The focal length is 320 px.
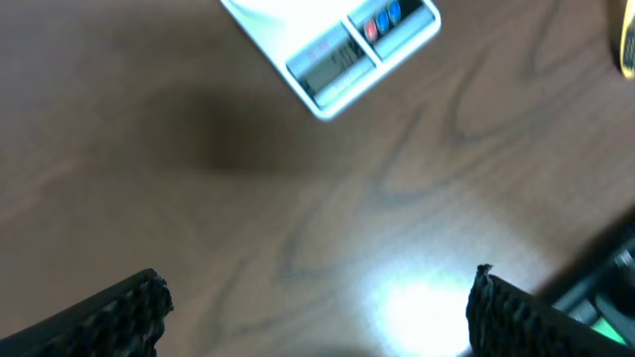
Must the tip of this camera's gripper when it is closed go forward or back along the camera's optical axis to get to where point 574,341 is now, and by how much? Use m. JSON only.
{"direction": "back", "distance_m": 0.035}

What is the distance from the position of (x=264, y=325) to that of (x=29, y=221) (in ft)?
0.84

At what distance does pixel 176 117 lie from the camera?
12.61 inches

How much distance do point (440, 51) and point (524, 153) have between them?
12.7 centimetres

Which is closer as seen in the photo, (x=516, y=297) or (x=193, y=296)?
(x=516, y=297)

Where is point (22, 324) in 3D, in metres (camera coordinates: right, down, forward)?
(-0.289, 0.142, 0.310)

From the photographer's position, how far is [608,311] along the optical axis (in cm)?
26.5

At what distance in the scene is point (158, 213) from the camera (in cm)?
31.3

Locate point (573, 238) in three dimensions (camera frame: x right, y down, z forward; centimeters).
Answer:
(23.6, 5.5, 29.6)

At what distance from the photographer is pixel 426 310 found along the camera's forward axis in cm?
29.7

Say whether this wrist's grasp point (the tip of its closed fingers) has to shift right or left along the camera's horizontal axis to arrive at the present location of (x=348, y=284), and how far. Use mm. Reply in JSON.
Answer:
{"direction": "right", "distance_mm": 28}

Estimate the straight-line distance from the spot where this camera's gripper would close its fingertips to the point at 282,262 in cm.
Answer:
21.8

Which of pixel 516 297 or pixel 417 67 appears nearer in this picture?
pixel 516 297

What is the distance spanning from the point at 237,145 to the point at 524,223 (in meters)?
0.28

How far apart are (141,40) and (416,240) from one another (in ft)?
1.12

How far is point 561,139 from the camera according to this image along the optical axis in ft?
1.00

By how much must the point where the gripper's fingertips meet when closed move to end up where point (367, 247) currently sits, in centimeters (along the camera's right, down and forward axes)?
(4.5, 3.1, 20.8)

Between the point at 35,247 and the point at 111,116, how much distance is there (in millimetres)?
149

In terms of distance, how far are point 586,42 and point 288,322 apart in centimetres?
39.4

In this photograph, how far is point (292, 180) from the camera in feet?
1.02

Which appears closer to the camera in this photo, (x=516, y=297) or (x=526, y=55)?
(x=516, y=297)

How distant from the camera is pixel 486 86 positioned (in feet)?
1.02

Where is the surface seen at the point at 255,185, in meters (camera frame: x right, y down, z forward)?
(-0.063, 0.007, 0.312)

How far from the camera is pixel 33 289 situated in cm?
31.2

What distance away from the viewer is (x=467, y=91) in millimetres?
311
